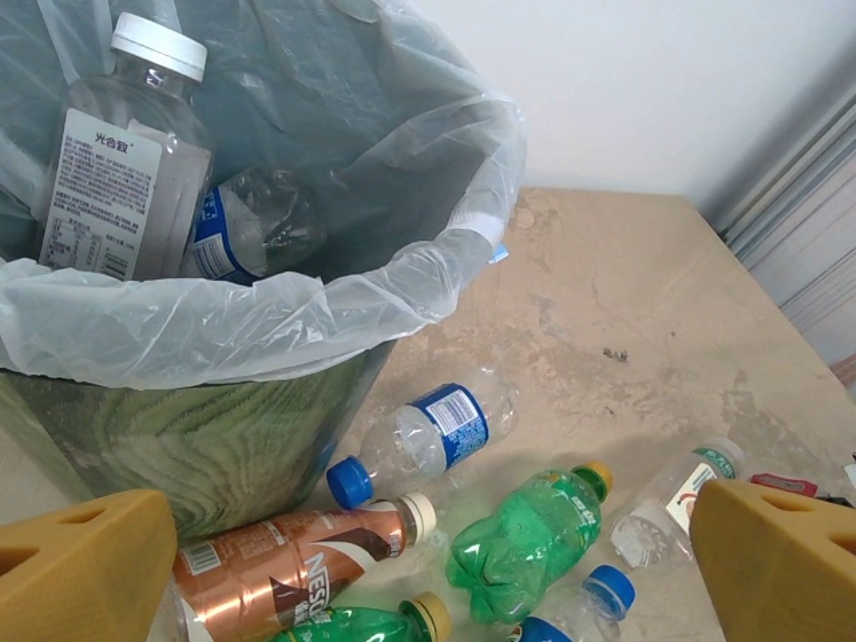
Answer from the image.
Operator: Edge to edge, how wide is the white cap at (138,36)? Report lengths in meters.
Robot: 0.017 meters
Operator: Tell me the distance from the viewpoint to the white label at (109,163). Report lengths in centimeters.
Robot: 24.8 centimeters
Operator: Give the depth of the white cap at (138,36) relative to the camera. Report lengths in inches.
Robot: 9.3 inches
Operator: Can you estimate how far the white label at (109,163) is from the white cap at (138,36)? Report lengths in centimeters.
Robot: 6.0 centimeters
